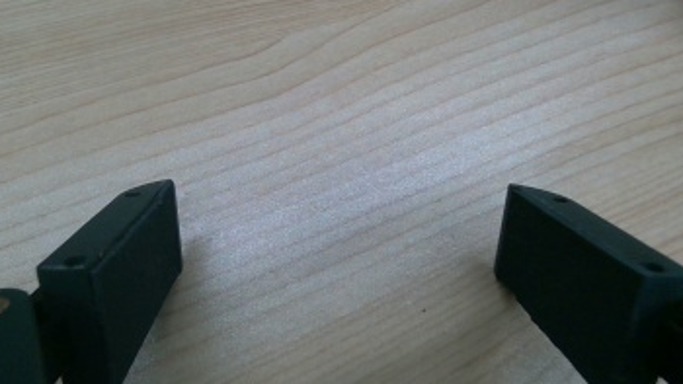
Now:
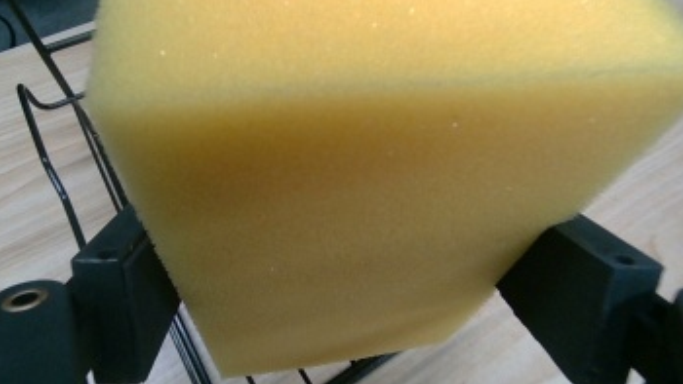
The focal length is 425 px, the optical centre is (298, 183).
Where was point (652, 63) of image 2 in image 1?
out of view
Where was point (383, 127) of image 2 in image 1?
out of view
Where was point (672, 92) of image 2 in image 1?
out of view
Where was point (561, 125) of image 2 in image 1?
out of view
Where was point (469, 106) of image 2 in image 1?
out of view
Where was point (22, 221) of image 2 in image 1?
out of view
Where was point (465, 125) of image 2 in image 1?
out of view
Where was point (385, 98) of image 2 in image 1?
out of view
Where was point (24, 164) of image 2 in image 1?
out of view
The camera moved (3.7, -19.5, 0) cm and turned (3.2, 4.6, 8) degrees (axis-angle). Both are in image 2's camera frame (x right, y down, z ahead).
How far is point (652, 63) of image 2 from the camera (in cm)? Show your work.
Same point in image 1: out of view, so can't triangulate
Estimated depth ≈ 3.8 cm
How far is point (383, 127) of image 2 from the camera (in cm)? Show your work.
Same point in image 1: out of view, so can't triangulate
Estimated depth ≈ 3.9 cm
